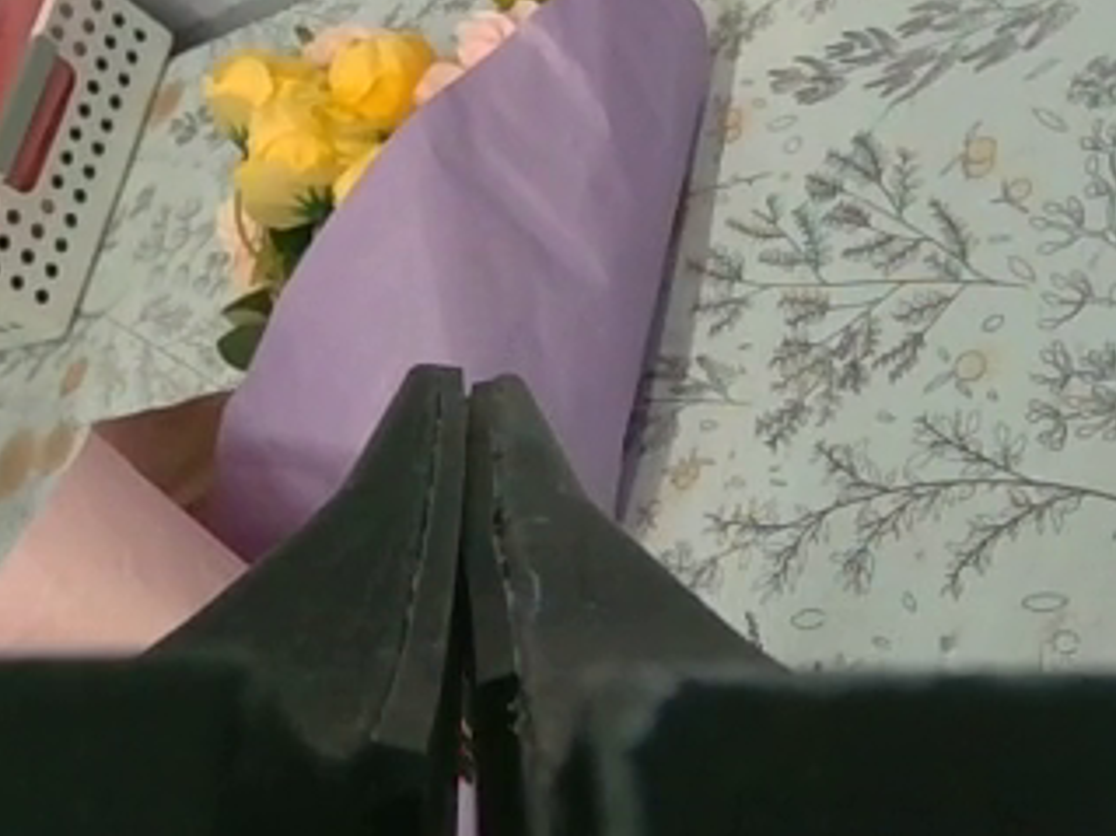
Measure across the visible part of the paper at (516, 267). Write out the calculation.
True size ≈ 10.6 cm
Edges: (324, 227), (659, 297)
Size in pixels = √((659 - 324)² + (297 - 227)²) = 342 px
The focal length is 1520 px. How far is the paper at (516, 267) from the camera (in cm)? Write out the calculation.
Depth = focal length × true size / size in pixels = 1520 × 10.6 / 342 = 47.1 cm
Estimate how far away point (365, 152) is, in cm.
53.7
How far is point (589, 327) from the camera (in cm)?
45.3
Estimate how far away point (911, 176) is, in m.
0.458
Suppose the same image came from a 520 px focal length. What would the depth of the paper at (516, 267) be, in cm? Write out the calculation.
Depth = focal length × true size / size in pixels = 520 × 10.6 / 342 = 16.1 cm
